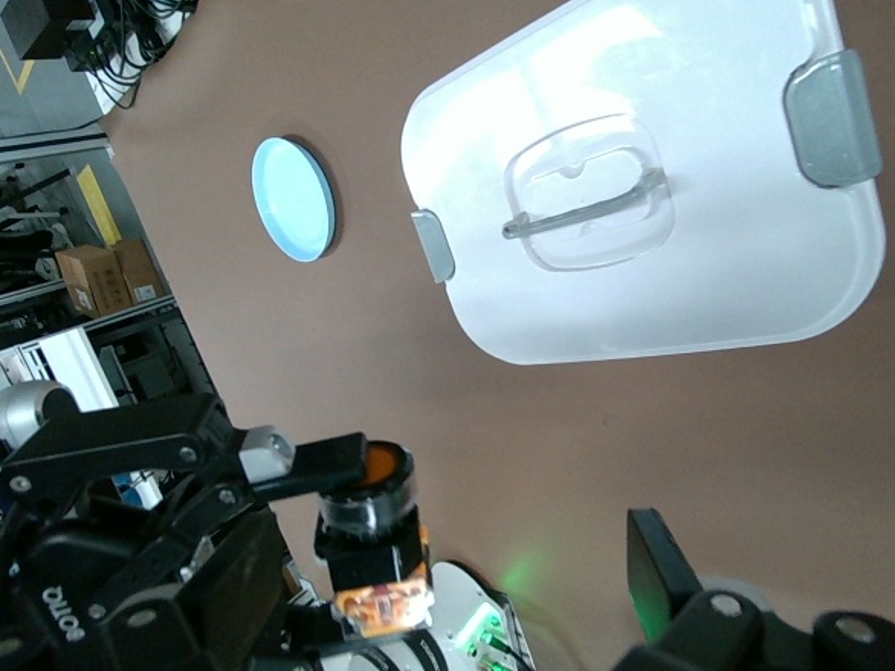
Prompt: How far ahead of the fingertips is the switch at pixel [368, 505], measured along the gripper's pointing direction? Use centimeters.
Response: ~17.4 centimeters

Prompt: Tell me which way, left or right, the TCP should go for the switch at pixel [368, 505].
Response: Left

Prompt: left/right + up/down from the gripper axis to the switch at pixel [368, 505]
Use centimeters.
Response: 6.0 centimeters to the left, 7.7 centimeters down

